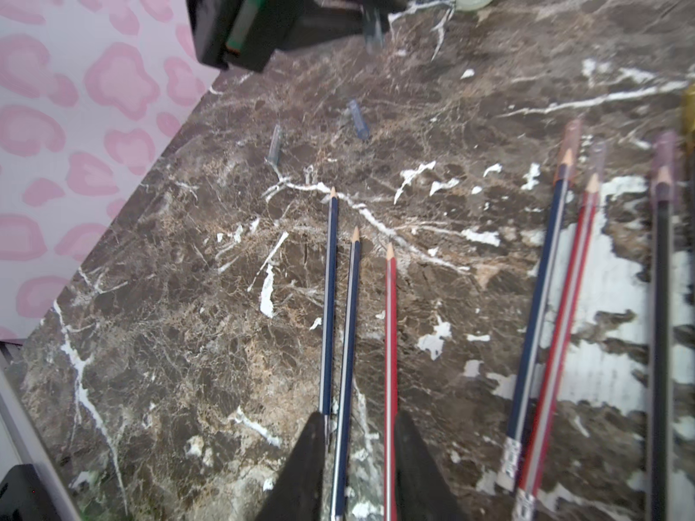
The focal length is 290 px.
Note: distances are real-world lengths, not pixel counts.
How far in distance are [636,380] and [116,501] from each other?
323mm

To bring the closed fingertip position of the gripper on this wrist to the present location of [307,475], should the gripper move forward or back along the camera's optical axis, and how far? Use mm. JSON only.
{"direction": "back", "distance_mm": 27}

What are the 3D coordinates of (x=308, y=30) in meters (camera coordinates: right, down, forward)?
(-0.019, -0.102, 0.139)

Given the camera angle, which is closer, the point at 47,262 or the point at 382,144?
the point at 382,144

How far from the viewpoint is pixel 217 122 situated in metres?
0.38

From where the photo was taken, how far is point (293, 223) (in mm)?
253

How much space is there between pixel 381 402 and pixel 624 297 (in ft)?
0.45

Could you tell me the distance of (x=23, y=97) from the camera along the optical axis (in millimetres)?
354

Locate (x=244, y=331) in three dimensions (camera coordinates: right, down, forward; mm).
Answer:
(-79, 51, 226)

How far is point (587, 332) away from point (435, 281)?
8.0 cm

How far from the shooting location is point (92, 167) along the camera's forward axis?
0.42 metres

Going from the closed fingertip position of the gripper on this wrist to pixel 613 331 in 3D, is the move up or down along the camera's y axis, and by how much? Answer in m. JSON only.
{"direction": "up", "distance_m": 0.019}

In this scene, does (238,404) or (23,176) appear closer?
(238,404)

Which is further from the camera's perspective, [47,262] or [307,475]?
[47,262]

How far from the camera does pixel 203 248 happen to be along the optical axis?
286 mm

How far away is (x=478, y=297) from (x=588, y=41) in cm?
20.9

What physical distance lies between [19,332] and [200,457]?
390 mm

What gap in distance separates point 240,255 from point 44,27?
37.5 centimetres

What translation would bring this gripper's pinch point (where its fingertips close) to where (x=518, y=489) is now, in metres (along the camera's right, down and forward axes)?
(0.074, 0.045, 0.033)

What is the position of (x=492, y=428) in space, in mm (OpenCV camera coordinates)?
(72, 78, 143)

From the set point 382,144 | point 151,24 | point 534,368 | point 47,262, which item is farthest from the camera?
point 151,24

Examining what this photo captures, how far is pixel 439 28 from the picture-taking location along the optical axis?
29.0 cm

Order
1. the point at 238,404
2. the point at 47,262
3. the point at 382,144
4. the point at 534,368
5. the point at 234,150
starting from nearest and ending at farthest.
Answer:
the point at 534,368 < the point at 238,404 < the point at 382,144 < the point at 234,150 < the point at 47,262

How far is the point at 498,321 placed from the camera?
161mm

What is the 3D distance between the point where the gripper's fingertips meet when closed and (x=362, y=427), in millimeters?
80

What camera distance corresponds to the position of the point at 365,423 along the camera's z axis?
0.544ft

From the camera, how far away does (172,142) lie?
40.8cm
